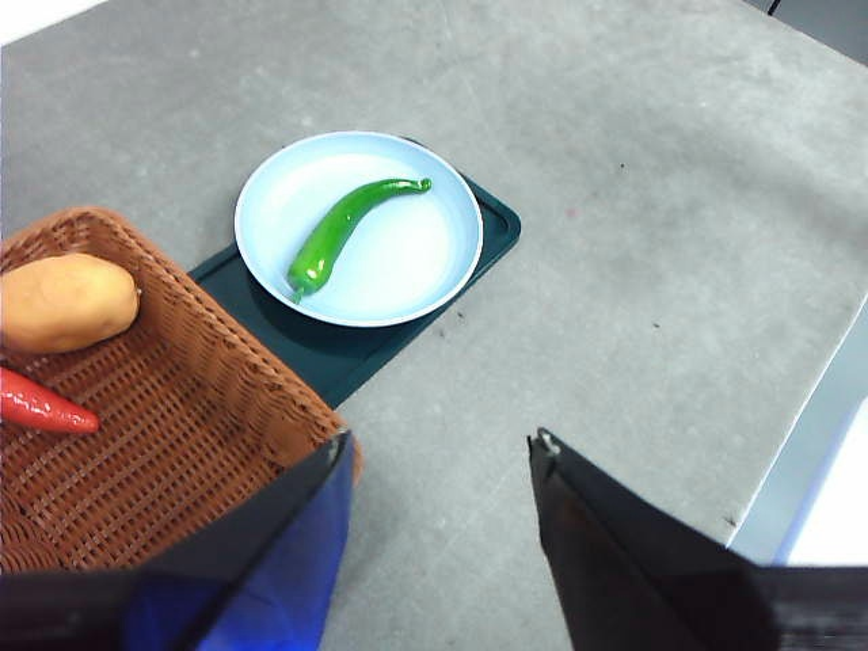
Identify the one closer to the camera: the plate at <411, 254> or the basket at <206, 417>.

The basket

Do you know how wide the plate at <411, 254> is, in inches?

Roughly 8.0 inches

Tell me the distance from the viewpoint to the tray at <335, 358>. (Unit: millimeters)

Roughly 467 millimeters

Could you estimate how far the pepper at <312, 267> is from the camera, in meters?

Roughly 0.476 meters

